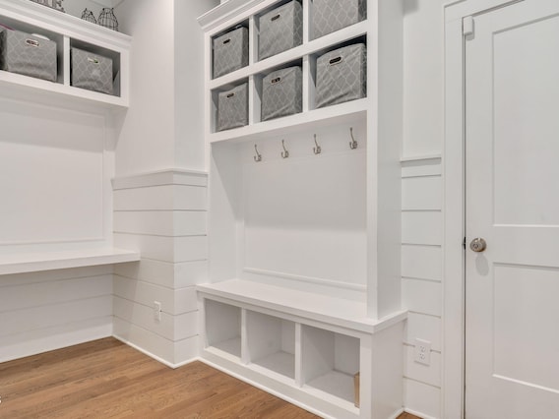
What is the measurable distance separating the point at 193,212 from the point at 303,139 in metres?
0.92

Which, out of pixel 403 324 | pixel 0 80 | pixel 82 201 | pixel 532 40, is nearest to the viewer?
pixel 532 40

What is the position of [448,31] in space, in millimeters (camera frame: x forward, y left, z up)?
(1846, -821, 864)

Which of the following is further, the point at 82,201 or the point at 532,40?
the point at 82,201

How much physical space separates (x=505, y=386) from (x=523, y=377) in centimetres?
9

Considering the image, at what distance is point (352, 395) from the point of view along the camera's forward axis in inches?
78.2

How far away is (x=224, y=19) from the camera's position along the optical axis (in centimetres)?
257

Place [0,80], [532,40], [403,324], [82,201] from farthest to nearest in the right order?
[82,201] → [0,80] → [403,324] → [532,40]

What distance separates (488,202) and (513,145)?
0.89 feet

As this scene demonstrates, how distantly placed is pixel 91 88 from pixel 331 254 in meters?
2.12

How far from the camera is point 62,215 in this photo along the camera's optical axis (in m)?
2.92

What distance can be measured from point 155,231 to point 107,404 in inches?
43.3

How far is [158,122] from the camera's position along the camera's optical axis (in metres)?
2.71

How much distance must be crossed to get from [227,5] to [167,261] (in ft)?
5.70

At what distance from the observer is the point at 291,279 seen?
252 centimetres

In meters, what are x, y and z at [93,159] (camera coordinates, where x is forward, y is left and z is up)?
(3.09, 1.49, 0.40)

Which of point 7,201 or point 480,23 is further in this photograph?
point 7,201

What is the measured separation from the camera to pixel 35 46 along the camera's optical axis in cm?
253

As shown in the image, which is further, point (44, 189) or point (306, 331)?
point (44, 189)

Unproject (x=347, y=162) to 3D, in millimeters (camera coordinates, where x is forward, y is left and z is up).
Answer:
(2228, -401, 274)

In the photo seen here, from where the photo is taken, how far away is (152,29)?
278 cm

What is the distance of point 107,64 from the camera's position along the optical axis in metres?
2.90

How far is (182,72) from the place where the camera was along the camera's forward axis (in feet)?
8.63
